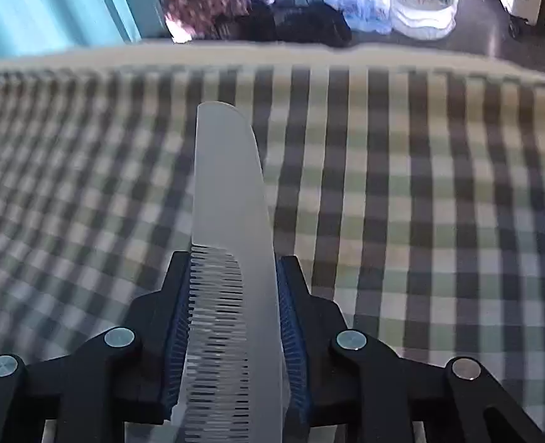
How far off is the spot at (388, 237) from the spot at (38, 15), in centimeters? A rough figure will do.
Roughly 92 centimeters in a straight line.
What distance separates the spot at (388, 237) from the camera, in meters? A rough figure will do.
The depth is 0.16 meters.
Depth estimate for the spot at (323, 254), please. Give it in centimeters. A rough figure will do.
I'd estimate 17 centimeters.
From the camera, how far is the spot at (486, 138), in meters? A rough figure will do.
I'd say 0.17 meters.
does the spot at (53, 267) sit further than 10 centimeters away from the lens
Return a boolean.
True
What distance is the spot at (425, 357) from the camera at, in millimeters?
Approximately 136 millimeters.
